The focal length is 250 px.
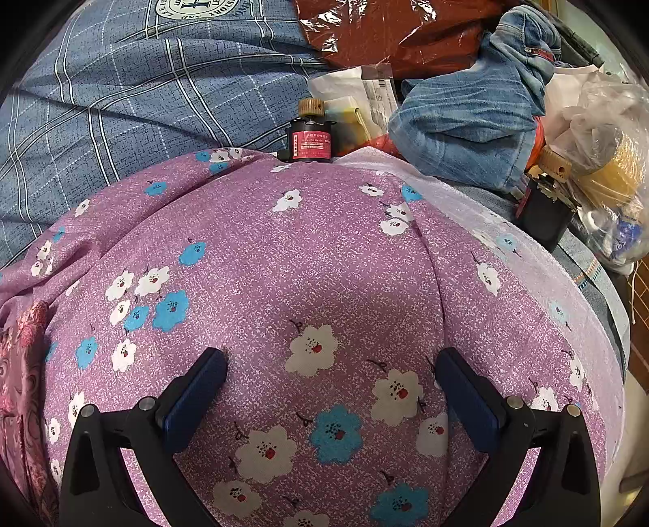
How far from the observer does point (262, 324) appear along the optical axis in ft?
0.381

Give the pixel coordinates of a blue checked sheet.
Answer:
[142,101]

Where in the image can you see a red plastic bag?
[389,32]

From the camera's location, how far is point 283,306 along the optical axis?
0.403 feet

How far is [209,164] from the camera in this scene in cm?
22.7

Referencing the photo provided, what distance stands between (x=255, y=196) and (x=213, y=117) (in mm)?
153

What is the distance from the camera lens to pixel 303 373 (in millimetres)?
100

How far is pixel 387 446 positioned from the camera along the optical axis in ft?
0.258

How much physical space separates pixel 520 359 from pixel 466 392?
0.055 m

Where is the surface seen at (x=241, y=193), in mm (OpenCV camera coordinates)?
(-77, -74, 202)

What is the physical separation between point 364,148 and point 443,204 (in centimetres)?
13.0

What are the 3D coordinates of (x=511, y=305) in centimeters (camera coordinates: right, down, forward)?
(10.7, 1.6, 11.8)

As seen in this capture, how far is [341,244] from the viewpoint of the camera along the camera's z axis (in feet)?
0.489

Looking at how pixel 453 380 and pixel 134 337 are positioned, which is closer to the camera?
pixel 453 380

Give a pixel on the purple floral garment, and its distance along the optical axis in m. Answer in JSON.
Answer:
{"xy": [324, 259], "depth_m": 0.142}

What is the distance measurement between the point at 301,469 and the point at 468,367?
7.5 centimetres

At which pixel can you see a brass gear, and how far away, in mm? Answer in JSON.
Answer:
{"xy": [312, 107], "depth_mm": 256}

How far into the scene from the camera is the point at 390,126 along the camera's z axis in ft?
0.710

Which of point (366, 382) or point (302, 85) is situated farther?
point (302, 85)

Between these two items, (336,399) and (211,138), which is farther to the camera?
(211,138)

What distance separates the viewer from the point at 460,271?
12.7 cm
